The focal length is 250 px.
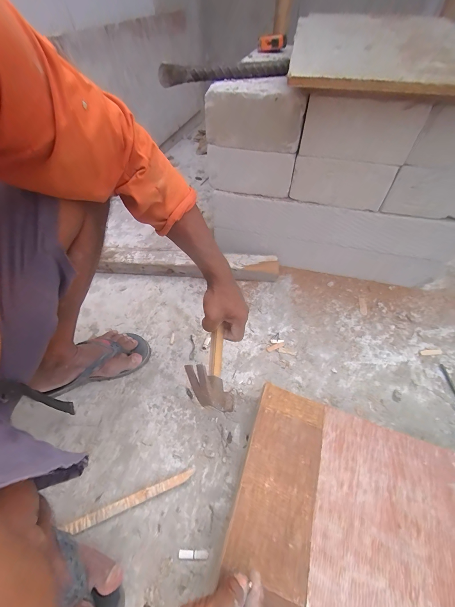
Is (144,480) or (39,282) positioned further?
(144,480)

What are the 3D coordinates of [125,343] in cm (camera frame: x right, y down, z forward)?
(-22.1, 8.6, 53.7)

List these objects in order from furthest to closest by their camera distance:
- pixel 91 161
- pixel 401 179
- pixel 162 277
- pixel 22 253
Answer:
pixel 162 277 → pixel 401 179 → pixel 22 253 → pixel 91 161

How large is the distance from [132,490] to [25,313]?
0.324 metres

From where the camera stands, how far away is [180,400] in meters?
0.498

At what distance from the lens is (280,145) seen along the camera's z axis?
0.512 meters

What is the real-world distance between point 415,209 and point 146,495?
29.50 inches

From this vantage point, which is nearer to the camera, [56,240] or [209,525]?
[56,240]

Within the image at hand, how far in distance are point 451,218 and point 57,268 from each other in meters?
0.755

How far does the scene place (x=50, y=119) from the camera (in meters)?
0.211

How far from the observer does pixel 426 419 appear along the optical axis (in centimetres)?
47.0

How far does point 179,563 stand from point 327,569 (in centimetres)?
20.4

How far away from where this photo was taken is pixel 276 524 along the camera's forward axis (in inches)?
12.66

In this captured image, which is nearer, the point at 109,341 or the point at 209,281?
the point at 209,281

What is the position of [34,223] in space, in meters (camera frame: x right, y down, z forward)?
(-0.235, -0.097, 0.304)

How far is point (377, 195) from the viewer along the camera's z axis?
53.5 centimetres

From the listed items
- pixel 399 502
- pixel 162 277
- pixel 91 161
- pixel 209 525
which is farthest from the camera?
pixel 162 277

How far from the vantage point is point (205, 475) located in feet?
1.375

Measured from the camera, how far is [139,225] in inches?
33.18

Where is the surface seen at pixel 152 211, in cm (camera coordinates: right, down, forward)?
(-10.4, -12.8, 34.6)

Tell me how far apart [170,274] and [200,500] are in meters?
0.525

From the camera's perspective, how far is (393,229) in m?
0.581

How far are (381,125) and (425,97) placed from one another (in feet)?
0.202
